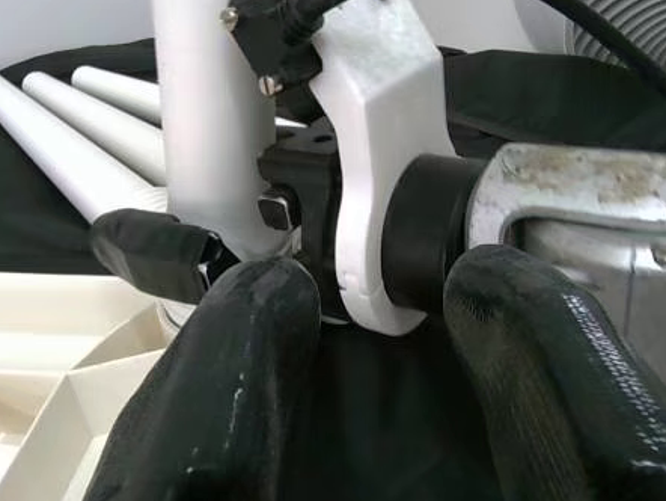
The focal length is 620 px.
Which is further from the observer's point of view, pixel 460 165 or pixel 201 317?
pixel 460 165

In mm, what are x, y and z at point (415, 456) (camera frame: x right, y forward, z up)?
(24, 180, -60)

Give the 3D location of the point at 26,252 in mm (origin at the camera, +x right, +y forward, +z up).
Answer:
(-154, 307, -1)

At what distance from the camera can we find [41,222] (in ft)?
1.09

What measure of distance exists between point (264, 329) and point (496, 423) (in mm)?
33

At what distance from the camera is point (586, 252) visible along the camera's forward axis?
14.2cm

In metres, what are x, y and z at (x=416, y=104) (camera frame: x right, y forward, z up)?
(0.022, 0.166, 0.039)

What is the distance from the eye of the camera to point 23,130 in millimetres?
379

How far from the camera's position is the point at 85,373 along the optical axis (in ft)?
0.59

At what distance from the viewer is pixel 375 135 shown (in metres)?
0.15

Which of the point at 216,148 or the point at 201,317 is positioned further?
the point at 216,148

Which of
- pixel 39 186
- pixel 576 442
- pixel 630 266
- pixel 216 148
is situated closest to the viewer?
pixel 576 442

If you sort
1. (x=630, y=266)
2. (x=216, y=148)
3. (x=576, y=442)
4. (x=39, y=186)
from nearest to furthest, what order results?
(x=576, y=442) → (x=630, y=266) → (x=216, y=148) → (x=39, y=186)

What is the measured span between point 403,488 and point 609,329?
119mm

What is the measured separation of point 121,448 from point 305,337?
0.03m

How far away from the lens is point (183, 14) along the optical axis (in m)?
0.18

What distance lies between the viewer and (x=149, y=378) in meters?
0.07

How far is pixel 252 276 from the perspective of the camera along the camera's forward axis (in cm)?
8.5

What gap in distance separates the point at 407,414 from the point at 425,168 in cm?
7.6

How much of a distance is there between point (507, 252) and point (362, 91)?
0.07 meters

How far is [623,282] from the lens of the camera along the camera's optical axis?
139 mm

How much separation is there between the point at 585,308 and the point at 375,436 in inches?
4.88
